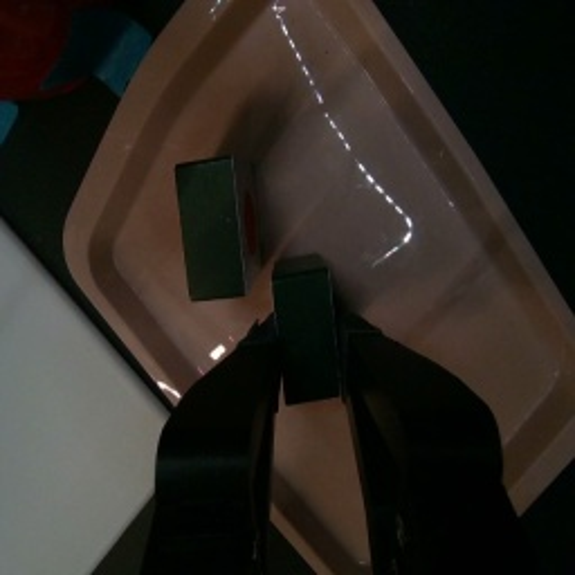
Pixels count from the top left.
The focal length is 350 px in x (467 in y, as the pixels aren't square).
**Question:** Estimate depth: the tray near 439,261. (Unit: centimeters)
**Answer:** Somewhere near 15.5 centimeters.

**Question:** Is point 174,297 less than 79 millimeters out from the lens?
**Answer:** no

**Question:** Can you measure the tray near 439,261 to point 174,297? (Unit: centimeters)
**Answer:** Estimated: 12.2 centimeters.

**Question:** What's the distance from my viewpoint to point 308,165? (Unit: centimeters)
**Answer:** 15.2 centimeters.

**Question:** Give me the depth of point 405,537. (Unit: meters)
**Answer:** Point 405,537 sits about 0.081 meters away.

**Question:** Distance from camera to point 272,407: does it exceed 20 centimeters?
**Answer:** no

